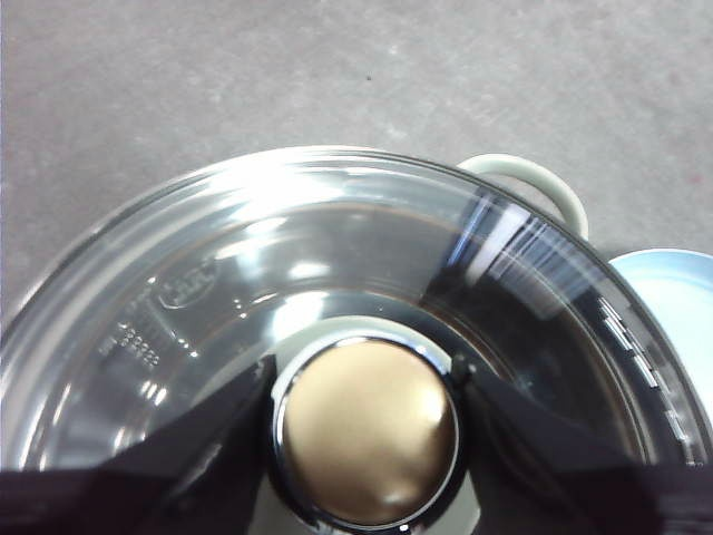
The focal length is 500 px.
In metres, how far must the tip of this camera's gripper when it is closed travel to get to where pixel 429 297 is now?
0.086

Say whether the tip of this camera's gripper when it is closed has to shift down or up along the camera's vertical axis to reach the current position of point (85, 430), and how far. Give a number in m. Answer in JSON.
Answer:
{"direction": "down", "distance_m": 0.027}

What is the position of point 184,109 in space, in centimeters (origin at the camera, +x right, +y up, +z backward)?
(-13.8, 12.1, -38.9)

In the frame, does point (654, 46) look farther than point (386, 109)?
Yes

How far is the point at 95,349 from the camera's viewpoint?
176 mm

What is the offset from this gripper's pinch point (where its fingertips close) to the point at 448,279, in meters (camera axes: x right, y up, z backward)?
(0.035, 0.022, -0.077)

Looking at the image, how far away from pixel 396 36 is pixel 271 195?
1.007 feet

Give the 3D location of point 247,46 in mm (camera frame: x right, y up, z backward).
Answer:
(-98, 185, -424)

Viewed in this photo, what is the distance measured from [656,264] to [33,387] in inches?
14.25

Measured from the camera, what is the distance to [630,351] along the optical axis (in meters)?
0.190

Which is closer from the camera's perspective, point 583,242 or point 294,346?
point 294,346

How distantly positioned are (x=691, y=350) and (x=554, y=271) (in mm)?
202

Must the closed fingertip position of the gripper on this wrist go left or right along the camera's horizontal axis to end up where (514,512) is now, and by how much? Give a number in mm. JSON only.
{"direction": "right", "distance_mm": 18}

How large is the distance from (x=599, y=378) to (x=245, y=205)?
0.501 ft

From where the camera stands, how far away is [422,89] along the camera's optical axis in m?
0.421

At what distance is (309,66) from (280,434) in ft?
1.270

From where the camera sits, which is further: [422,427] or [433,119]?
[433,119]

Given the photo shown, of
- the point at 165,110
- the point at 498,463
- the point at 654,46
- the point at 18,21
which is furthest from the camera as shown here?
the point at 654,46

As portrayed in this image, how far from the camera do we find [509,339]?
0.212m

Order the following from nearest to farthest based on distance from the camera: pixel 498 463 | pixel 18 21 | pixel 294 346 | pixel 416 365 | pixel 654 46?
pixel 498 463, pixel 416 365, pixel 294 346, pixel 18 21, pixel 654 46

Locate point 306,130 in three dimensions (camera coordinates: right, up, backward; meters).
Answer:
(-0.045, 0.106, -0.391)

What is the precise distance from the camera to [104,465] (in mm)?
64

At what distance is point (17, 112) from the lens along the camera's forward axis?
376 mm

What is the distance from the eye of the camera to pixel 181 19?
1.414 feet

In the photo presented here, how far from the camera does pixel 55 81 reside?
391mm

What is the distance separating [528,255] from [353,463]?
0.446 feet

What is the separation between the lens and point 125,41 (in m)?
0.414
